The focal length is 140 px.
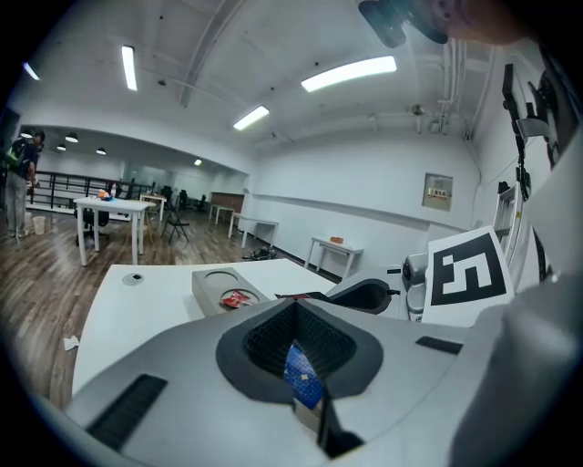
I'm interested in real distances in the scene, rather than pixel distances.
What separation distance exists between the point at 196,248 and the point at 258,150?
3840mm

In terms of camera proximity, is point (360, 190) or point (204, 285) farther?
point (360, 190)

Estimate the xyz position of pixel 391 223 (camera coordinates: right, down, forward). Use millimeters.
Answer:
(1621, -134, 2026)

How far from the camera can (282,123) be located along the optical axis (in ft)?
9.539

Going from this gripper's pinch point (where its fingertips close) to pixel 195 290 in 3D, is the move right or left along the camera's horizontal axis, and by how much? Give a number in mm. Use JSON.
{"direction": "left", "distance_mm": 245}

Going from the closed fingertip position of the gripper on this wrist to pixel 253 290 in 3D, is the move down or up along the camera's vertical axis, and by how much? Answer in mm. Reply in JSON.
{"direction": "down", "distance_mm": 81}

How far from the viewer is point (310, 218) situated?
10.147 ft

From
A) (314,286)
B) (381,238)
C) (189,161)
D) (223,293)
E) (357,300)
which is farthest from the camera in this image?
(189,161)

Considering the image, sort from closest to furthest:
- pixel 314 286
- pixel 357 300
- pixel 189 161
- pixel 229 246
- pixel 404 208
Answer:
pixel 357 300 → pixel 314 286 → pixel 404 208 → pixel 229 246 → pixel 189 161

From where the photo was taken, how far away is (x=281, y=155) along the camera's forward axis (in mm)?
3710

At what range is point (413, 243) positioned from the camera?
5.832ft

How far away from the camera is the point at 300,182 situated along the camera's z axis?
3.230 metres

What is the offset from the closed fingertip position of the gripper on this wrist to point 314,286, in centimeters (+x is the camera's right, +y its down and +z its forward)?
(7.7, 17.1, 42.8)

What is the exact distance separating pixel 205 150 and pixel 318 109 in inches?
123.36

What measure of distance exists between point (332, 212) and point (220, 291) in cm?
271.7

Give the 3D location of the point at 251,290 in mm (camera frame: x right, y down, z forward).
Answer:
(-96, 133, 294)

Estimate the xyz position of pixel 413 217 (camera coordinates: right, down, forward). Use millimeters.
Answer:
(1833, -222, 1734)

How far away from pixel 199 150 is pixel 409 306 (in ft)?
15.234

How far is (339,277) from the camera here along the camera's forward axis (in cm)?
259.3

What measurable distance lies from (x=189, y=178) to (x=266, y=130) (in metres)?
3.802

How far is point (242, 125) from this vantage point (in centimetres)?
252.5

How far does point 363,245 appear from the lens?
91.44 inches

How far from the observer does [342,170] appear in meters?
2.527

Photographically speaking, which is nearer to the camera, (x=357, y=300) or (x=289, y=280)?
(x=357, y=300)

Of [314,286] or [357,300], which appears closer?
[357,300]

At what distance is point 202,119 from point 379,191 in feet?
15.417

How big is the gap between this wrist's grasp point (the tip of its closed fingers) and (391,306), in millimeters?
93
